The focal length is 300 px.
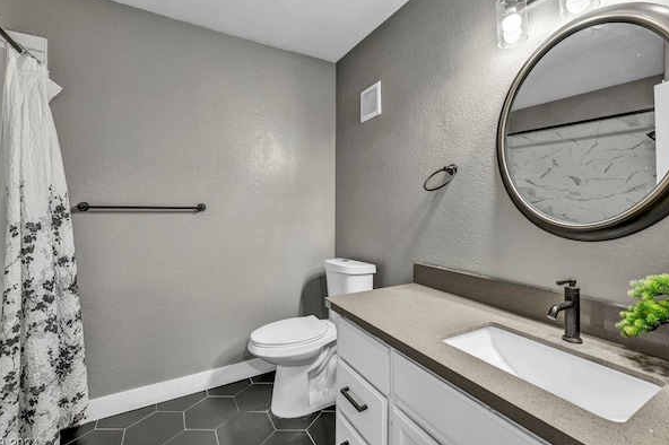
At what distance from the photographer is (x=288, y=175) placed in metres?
2.27

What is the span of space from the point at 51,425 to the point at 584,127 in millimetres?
2465

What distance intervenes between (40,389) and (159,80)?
171 cm

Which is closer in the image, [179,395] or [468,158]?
[468,158]

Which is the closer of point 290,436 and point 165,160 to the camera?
point 290,436

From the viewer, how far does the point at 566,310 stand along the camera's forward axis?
91 centimetres

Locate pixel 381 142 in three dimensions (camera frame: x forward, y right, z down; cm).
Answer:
(194, 31, -52)

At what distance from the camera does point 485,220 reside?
1.32 m

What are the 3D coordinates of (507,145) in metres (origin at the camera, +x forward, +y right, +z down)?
(1.22, 0.71, -0.32)

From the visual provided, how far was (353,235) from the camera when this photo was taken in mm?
2243

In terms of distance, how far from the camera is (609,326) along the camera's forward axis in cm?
91

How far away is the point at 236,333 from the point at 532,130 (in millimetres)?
2084

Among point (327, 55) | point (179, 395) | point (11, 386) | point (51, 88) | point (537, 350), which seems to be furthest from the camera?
point (327, 55)

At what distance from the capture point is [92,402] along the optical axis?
5.63ft

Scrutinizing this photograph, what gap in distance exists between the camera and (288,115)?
2261 mm

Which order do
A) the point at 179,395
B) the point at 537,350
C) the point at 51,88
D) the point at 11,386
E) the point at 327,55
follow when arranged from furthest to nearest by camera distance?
the point at 327,55 > the point at 179,395 > the point at 51,88 > the point at 11,386 > the point at 537,350

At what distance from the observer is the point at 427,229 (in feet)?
5.27

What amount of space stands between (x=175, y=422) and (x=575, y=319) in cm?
198

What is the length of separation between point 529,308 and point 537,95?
80 cm

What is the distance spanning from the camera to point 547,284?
1100 millimetres

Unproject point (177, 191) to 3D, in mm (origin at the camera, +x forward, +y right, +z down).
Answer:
(1923, -997, -200)

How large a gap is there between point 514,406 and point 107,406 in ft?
6.98
